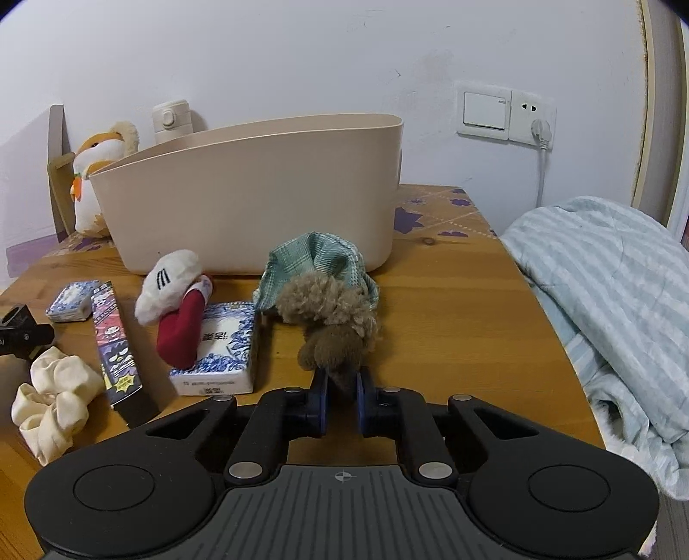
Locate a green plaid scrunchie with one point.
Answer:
(317, 263)

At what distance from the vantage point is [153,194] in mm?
211

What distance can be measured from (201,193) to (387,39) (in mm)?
373

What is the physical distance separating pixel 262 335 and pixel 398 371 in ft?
0.30

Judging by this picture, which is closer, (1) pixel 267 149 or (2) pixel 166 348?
(2) pixel 166 348

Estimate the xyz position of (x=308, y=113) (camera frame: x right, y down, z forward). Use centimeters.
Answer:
(-5.4, -28.8, 43.1)

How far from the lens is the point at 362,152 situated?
18.9cm

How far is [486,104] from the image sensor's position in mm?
384

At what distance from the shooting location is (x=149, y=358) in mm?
192

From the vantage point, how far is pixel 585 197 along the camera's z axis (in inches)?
12.78

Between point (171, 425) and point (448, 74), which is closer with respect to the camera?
point (171, 425)

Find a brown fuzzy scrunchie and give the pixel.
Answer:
(330, 321)

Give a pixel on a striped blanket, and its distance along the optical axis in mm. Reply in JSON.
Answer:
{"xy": [612, 302], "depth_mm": 216}

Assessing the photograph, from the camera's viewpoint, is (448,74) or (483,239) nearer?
(483,239)

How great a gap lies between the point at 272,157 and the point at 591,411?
25.2cm

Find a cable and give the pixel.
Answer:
(538,129)

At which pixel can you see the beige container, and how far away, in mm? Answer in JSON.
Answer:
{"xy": [254, 190], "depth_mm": 206}

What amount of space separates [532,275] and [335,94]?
372 mm

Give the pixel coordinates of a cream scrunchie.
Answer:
(52, 388)

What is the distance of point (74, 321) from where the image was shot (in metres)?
0.23

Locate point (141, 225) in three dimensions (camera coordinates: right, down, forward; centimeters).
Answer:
(-17.6, -6.6, 23.5)

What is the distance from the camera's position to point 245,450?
6.3 centimetres

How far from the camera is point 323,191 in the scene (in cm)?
20.5
